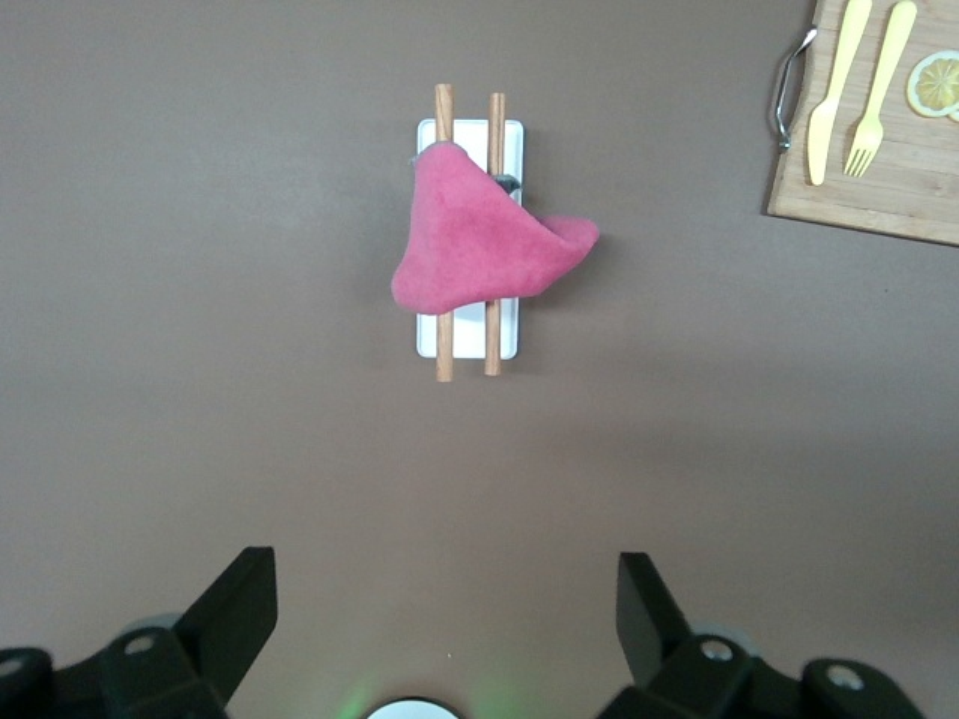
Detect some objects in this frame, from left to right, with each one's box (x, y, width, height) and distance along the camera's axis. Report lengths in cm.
- pink cloth: [391, 142, 208, 173], 47.1 cm
- wooden tray: [769, 0, 190, 246], 57.7 cm
- yellow knife: [806, 0, 66, 186], 56.3 cm
- yellow fork: [844, 0, 73, 177], 56.3 cm

